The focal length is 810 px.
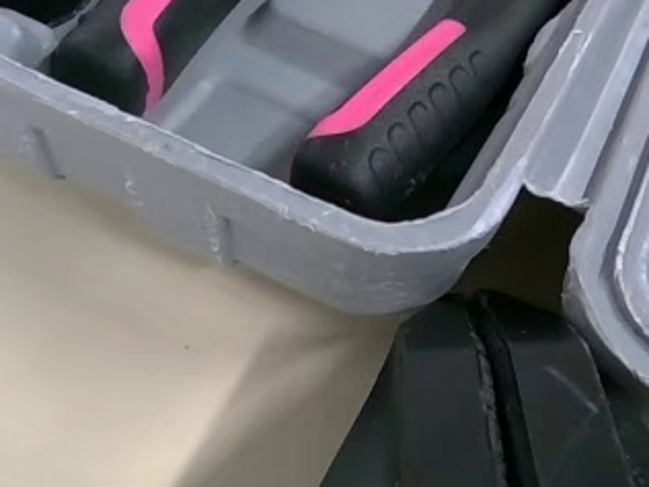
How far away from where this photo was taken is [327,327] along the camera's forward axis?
3.86 inches

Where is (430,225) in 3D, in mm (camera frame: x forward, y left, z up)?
(81, -11, 2)

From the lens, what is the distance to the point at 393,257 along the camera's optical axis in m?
0.080

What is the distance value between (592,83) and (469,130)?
1.6cm

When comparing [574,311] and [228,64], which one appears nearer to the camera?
[574,311]

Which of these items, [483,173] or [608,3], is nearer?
[483,173]

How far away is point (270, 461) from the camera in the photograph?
0.089m

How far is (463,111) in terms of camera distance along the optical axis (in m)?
0.099

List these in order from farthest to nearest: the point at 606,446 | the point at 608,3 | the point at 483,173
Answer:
the point at 608,3
the point at 483,173
the point at 606,446

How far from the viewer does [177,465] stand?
3.50 inches

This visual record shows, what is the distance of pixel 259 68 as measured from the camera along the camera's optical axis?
11.4 cm

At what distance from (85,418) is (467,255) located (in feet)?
0.150

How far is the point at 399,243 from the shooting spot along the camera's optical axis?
0.080 m

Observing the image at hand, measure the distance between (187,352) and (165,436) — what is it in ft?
0.034

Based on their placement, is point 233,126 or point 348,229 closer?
point 348,229

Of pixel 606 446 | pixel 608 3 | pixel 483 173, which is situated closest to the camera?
pixel 606 446

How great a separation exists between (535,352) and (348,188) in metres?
0.028

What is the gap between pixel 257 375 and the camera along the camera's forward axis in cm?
9.5

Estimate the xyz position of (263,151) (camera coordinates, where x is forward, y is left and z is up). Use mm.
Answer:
(107, 8, 12)

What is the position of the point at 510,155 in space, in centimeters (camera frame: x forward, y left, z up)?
(8.9, -2.1, 1.0)

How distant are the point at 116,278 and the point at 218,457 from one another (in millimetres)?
26

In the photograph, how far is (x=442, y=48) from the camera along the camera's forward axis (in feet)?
0.331
